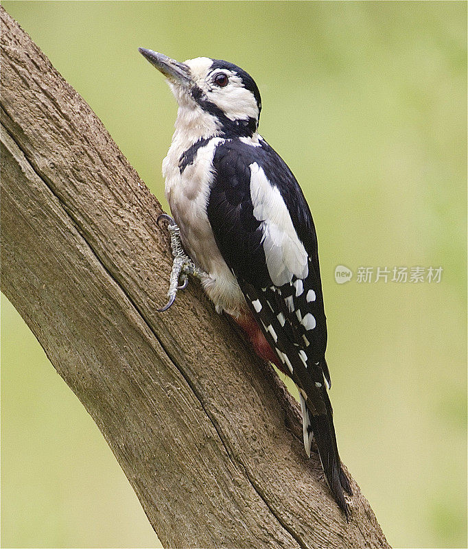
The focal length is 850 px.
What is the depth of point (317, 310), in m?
0.384
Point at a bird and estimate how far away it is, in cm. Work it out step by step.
Pixel: (248, 236)
Endpoints: (186, 61), (348, 517)
Size in pixels = sqrt((348 - 186)**2 + (517 - 61)**2) = 484 px
Physical size ~ 21.5 cm
Distance from the camera = focal length * physical size / size in pixels = 850 * 21.5 / 484 = 37.8 cm
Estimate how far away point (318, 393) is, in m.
0.383
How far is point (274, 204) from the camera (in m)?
0.372
